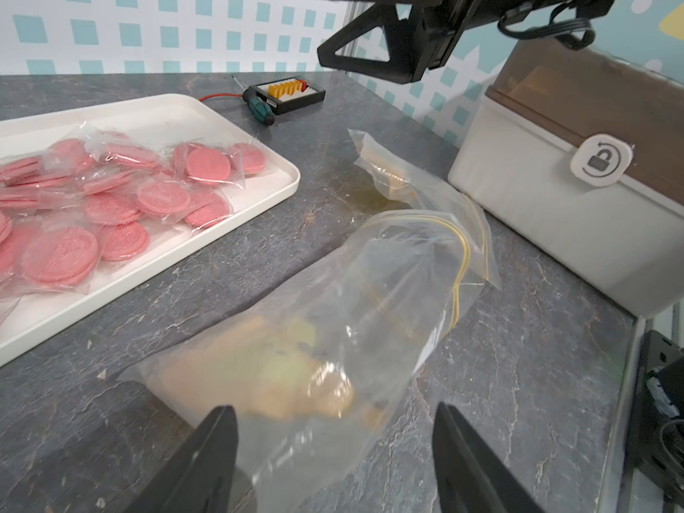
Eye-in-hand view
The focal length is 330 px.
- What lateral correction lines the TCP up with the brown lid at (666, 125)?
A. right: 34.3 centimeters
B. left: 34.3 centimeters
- A.
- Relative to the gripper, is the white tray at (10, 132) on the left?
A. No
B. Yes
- B.
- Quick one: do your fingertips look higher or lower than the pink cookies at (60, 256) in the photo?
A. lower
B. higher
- A.
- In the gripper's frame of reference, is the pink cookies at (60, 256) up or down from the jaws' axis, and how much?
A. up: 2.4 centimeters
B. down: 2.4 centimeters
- B.
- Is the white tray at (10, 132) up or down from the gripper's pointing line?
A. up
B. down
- A.
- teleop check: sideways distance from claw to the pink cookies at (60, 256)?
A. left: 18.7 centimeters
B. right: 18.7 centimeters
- A.
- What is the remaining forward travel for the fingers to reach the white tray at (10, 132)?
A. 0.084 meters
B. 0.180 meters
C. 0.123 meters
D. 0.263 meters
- D.
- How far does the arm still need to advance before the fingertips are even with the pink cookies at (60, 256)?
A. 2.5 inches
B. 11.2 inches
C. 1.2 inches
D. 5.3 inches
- D.
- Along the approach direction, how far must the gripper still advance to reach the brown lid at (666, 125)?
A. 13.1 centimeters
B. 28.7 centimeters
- B.
